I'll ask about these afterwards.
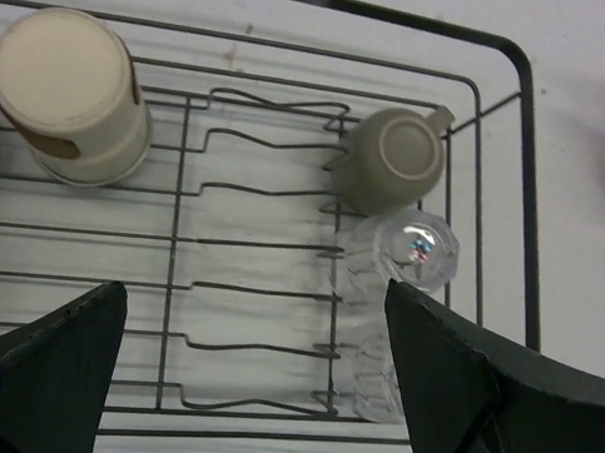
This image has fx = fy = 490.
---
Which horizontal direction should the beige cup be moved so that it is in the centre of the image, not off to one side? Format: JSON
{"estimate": "right"}
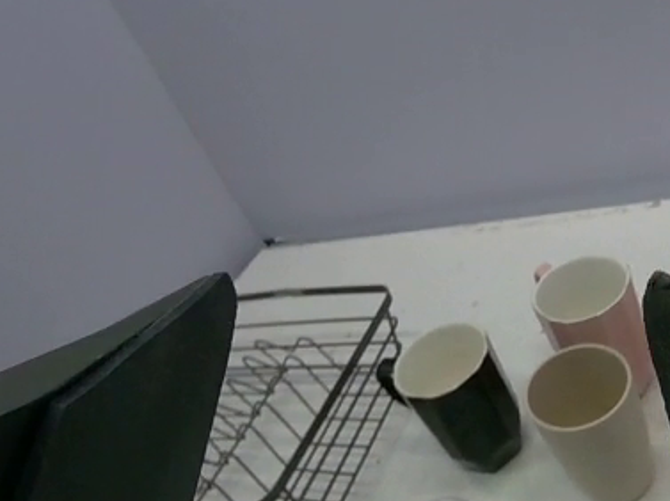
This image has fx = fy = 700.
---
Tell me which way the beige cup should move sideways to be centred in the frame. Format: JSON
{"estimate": "left"}
